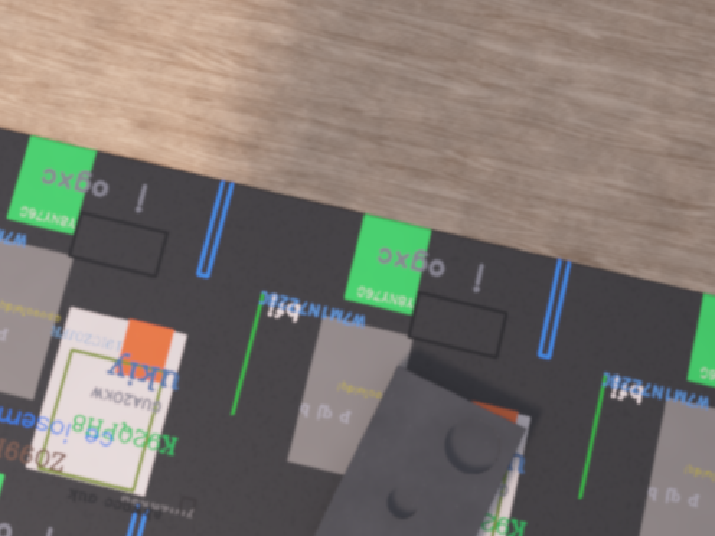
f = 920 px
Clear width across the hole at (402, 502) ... 2.4 cm
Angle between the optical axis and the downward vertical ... 10°
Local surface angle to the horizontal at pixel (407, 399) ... 0°
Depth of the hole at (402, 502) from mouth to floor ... 0.4 cm
